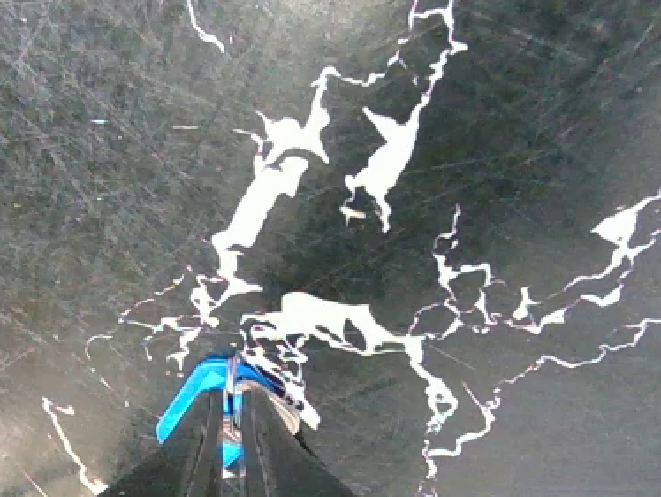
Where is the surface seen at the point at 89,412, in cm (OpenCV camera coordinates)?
(-6.9, 4.7, 19.0)

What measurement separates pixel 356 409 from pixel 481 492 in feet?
0.116

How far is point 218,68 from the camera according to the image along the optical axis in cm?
11.4

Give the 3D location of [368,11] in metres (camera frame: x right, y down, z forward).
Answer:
(0.005, -0.033, 0.102)

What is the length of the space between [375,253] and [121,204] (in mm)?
52

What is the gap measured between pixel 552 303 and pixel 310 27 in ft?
0.200

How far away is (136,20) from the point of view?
11.2cm

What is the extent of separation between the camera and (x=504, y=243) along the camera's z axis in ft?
0.390

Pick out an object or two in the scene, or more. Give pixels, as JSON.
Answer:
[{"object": "blue key", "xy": [179, 405]}]

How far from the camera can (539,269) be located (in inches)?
4.72

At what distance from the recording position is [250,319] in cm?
14.7

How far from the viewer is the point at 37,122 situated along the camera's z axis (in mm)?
130

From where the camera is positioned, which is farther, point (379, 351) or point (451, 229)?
point (379, 351)

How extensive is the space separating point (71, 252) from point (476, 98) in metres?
0.093

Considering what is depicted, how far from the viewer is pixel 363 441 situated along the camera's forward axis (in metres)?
0.161

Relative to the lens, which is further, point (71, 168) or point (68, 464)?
point (68, 464)

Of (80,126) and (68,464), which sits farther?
(68,464)

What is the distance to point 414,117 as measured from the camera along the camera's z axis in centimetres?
11.0
